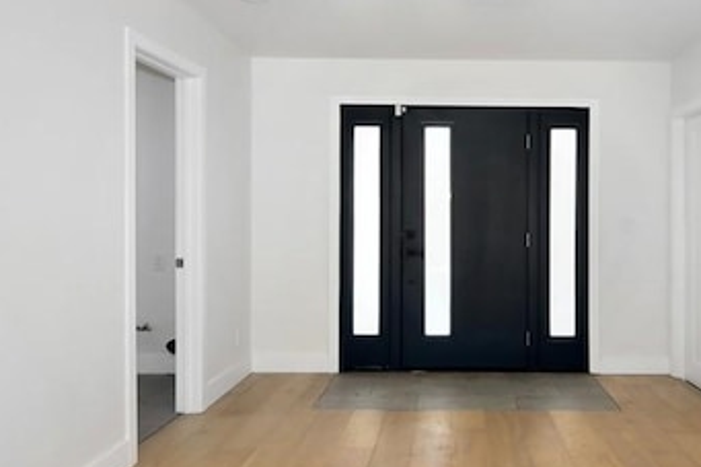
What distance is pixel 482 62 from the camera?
15.9 ft

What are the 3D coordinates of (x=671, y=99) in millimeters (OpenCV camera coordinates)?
(2484, -1038, 4581)

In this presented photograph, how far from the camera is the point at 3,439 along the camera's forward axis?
99.9 inches

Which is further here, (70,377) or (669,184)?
(669,184)

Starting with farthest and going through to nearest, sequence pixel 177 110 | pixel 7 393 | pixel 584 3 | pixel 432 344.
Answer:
pixel 432 344, pixel 177 110, pixel 584 3, pixel 7 393

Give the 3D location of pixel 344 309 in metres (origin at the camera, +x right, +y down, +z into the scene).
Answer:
(-0.02, 0.59, 5.16)

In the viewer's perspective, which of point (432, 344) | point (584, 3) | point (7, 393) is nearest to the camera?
point (7, 393)

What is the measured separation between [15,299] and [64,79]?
0.90 meters

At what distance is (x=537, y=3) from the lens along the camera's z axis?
11.3ft

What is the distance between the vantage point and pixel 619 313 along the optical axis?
15.6 ft

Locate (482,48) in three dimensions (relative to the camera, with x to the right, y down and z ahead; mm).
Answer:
(957, -1339, 4490)

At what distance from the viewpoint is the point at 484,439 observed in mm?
3486

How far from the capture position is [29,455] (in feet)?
8.82

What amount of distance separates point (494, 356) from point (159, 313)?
8.58ft

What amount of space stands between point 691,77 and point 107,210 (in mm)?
3735

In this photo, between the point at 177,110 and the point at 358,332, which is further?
the point at 358,332

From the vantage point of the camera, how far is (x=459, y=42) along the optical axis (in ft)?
14.3

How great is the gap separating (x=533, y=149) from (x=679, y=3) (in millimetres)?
1749

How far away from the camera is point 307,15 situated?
3930mm

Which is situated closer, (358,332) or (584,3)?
(584,3)

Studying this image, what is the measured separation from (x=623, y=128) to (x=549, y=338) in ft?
5.76

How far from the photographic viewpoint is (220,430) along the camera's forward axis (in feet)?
12.7

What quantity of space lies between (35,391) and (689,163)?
421cm
